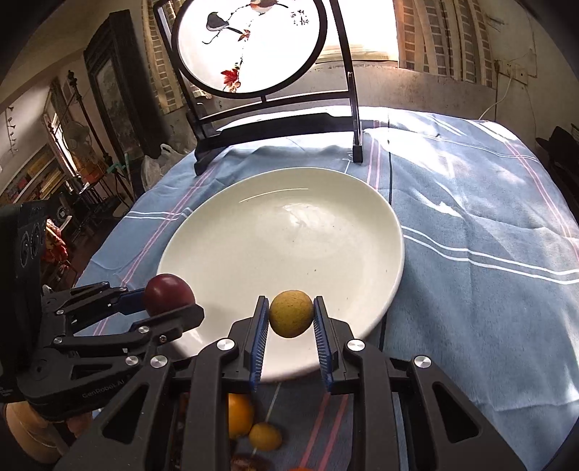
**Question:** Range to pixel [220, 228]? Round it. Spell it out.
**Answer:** twenty-eight centimetres

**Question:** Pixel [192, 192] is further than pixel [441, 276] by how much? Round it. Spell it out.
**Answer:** twenty-one centimetres

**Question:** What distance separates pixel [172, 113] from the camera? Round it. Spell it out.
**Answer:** one hundred eighteen centimetres

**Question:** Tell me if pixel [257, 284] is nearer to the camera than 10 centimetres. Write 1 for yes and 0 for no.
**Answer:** 0

